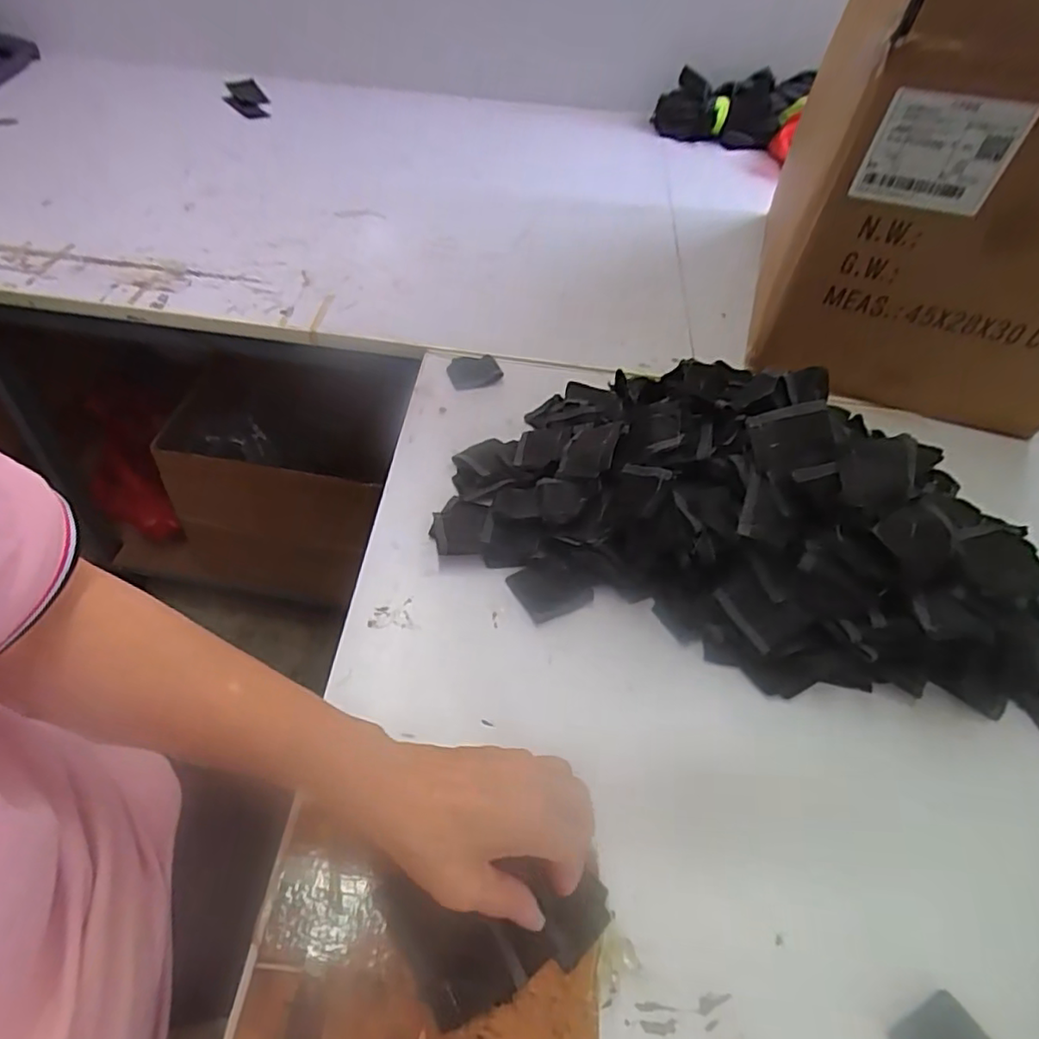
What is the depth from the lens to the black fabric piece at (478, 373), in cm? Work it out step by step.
Edges: (446, 373), (502, 372)
Physical span parallel to the image plane ≈ 6.2 cm
Span in pixels = √((502 - 446)² + (373 - 372)²) = 56 px
Focal length ≈ 630 px
Depth = focal length · physical span / span in pixels = 630 · 6.2 / 56 = 69.8 cm
